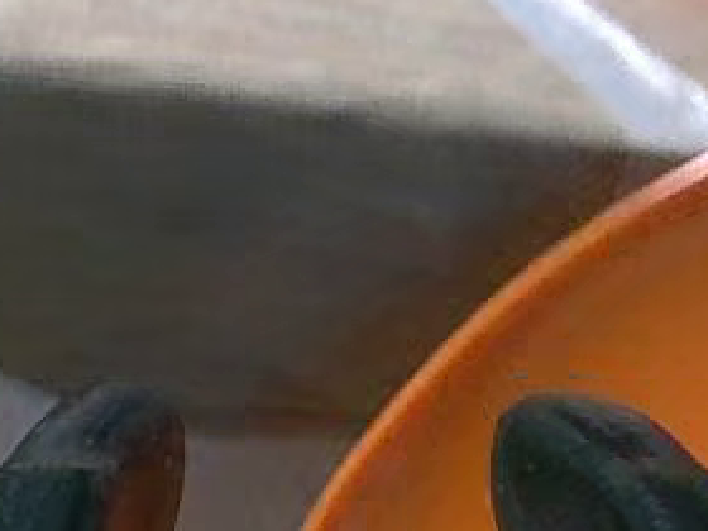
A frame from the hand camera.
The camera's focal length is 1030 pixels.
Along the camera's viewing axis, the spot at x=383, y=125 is twenty-four centimetres out.
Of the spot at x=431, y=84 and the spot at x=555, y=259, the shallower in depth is the spot at x=555, y=259.
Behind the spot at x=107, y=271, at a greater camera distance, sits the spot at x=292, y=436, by five centimetres.
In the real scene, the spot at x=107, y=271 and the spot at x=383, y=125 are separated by seven centimetres, point to point.
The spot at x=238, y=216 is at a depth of twenty-four centimetres.
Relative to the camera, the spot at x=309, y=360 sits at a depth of twenty-seven centimetres.
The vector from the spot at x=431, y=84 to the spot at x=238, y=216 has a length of six centimetres.
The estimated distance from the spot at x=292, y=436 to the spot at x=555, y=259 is ten centimetres.
